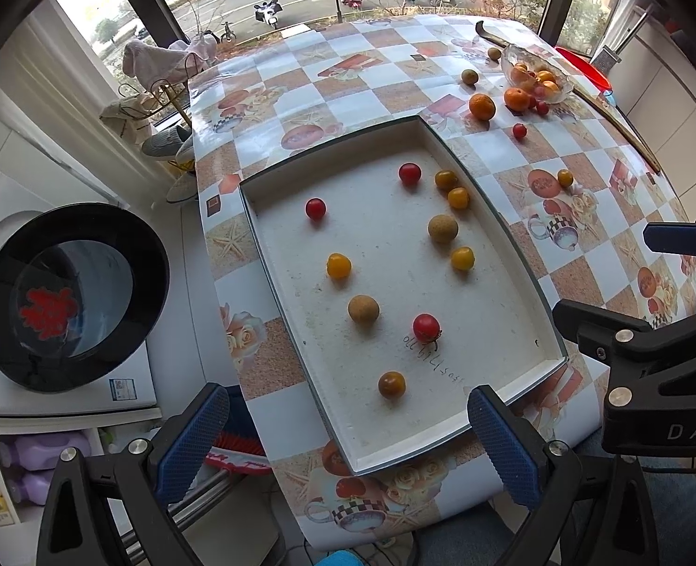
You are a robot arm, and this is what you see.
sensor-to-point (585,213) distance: 26.5 centimetres
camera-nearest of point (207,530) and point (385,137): point (385,137)
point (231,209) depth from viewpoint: 30.6 centimetres
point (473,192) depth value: 25.6 centimetres
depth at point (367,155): 30.3 centimetres
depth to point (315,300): 26.3 centimetres
